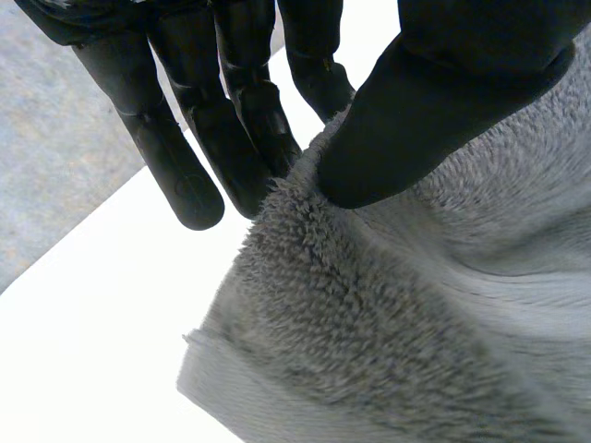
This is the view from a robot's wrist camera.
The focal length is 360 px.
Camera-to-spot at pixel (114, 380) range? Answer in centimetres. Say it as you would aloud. thirty-one centimetres
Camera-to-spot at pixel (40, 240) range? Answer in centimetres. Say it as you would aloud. fifty-eight centimetres
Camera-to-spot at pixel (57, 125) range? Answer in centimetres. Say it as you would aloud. fifty-four centimetres
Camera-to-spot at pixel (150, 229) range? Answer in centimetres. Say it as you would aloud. forty-six centimetres
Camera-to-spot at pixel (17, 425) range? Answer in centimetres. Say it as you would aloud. thirty-three centimetres
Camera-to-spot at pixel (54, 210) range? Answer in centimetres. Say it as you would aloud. fifty-eight centimetres
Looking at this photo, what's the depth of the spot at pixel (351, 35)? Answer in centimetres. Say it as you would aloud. fifty-three centimetres
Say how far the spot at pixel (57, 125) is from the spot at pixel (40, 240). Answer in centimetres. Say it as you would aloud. nineteen centimetres
